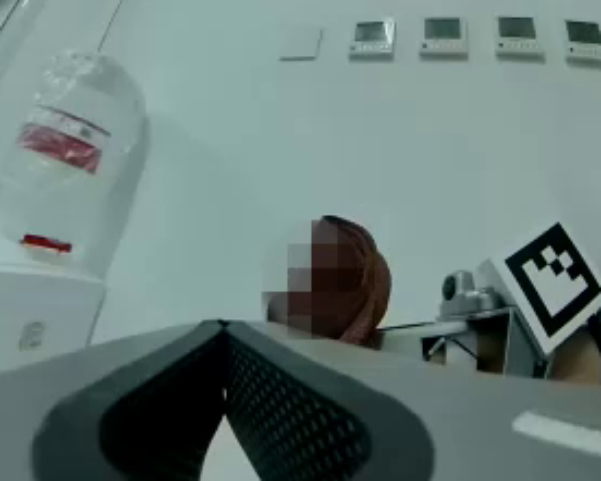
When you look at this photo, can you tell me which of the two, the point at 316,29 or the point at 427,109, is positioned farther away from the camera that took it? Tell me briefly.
That's the point at 316,29.
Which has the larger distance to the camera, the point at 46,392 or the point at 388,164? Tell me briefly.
The farther one is the point at 388,164.
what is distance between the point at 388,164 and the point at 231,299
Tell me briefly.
I'd say 35.3cm.
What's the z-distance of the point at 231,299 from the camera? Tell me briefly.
Roughly 58.5cm.
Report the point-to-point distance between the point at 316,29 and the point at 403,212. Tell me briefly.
Roughly 43.3cm.
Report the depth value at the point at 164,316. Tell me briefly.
Looks like 62.0cm.
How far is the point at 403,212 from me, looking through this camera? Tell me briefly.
It's roughly 52.1cm from the lens.
